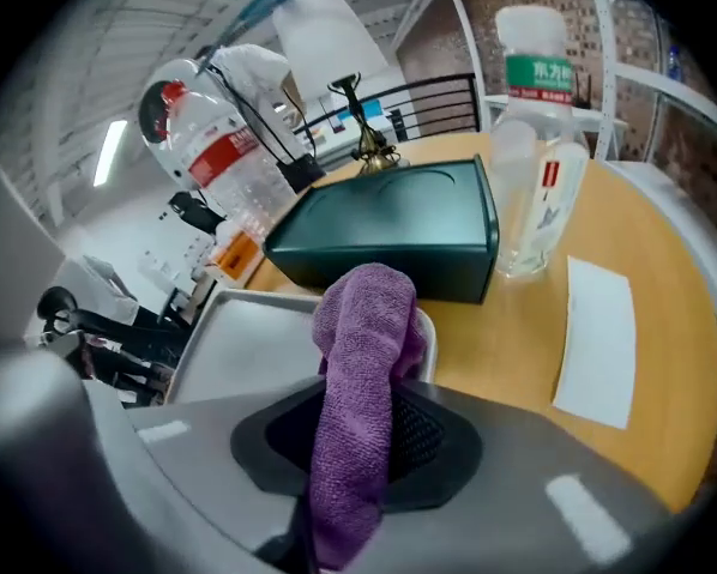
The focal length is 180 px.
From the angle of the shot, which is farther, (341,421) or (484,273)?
(484,273)

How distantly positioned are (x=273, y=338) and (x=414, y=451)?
0.195 meters

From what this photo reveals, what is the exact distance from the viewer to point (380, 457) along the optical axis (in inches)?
2.57

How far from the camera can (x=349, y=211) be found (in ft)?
0.603

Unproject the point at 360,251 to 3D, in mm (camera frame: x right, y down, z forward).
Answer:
(1, -29, 146)

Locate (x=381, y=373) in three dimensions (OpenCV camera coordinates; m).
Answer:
(0.012, 0.044, 0.086)

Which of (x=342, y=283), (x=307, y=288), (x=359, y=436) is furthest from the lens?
(x=307, y=288)

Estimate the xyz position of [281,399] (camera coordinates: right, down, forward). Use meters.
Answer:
(-0.034, 0.049, 0.068)

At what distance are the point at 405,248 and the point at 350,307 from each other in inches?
2.43

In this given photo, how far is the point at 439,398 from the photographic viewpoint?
0.222ft

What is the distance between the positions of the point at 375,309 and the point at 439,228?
0.267 feet

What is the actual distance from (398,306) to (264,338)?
0.192 metres

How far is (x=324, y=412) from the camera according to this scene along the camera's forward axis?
77 mm

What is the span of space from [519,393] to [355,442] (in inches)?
5.26

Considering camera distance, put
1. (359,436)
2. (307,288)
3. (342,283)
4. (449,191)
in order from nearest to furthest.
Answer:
(359,436), (342,283), (449,191), (307,288)

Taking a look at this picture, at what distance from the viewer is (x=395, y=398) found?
0.260ft

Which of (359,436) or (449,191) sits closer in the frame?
(359,436)

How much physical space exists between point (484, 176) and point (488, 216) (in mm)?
59

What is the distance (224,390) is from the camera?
188 mm

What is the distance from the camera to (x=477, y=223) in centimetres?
11.4

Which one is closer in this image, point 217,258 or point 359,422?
point 359,422

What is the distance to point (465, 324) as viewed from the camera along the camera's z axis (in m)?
0.150

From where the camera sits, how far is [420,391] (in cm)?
7.6
